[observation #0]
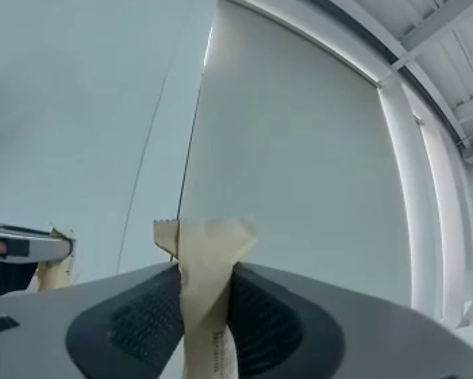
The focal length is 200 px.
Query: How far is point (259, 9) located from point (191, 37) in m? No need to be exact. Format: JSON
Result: {"value_m": 0.93}
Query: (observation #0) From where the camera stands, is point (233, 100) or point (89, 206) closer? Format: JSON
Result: {"value": "point (89, 206)"}
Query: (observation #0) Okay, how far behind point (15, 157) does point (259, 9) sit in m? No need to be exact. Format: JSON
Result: {"value_m": 0.78}
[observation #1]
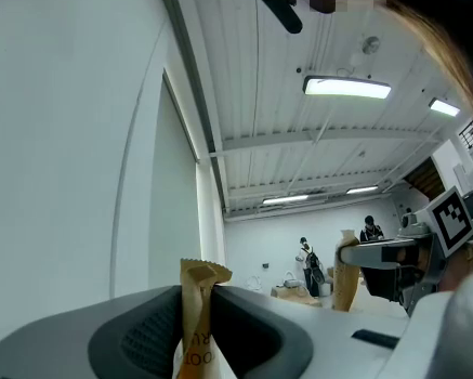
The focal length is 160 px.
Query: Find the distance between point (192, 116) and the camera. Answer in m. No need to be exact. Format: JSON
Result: {"value_m": 1.66}
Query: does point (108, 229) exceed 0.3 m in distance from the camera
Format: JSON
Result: {"value": false}
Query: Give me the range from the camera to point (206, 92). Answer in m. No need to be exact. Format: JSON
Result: {"value_m": 1.58}
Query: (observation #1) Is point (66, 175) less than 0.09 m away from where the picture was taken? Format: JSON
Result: {"value": false}
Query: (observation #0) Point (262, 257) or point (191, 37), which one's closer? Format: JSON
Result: {"value": "point (191, 37)"}
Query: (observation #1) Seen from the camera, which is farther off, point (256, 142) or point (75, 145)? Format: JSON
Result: {"value": "point (256, 142)"}
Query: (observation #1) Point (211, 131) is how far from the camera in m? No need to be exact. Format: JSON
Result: {"value_m": 2.32}
